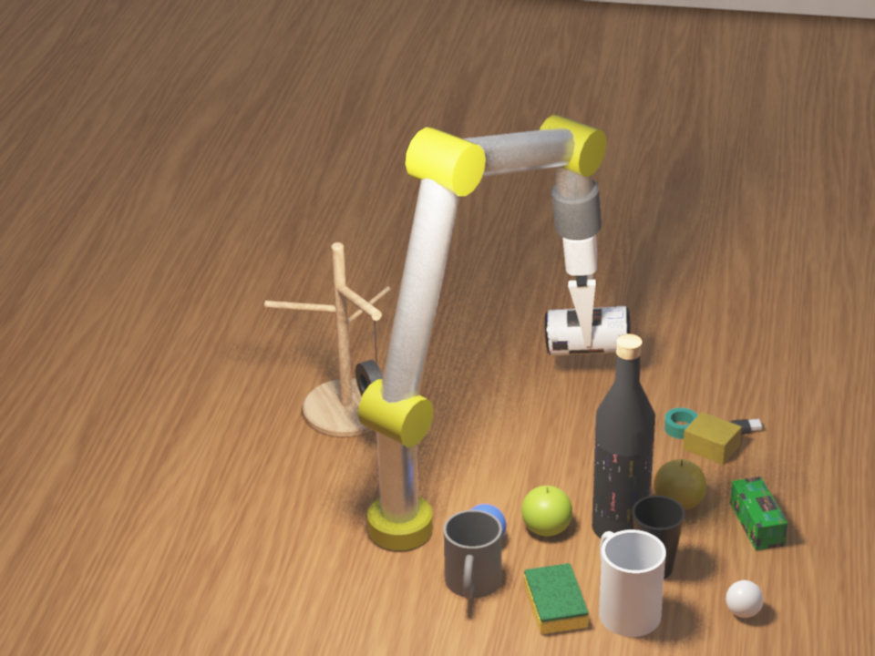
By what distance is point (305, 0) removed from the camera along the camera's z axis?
3820 mm

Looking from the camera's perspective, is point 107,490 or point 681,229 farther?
point 681,229

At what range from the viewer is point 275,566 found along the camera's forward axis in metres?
2.37

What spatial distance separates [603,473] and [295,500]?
0.43 meters

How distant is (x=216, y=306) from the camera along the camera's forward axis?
2.88m

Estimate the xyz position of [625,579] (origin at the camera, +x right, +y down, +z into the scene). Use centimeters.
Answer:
(22.8, 30.5, 220.1)

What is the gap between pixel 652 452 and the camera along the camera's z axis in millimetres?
2332

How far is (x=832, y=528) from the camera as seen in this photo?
7.909 ft

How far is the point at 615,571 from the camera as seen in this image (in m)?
2.20

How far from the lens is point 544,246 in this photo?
300.3cm

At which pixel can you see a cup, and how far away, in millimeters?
[661, 524], 2345 millimeters

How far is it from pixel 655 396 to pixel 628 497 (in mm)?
341

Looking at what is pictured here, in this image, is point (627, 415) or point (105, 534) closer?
point (627, 415)

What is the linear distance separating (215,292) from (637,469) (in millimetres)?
878

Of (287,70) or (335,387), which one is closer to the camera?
(335,387)

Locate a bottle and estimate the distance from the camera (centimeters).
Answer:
(622, 445), 229.8 centimeters

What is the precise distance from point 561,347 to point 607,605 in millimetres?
497

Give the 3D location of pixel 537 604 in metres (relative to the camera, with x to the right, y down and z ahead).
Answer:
(0.124, 0.344, 2.264)

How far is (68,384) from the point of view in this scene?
2.71m
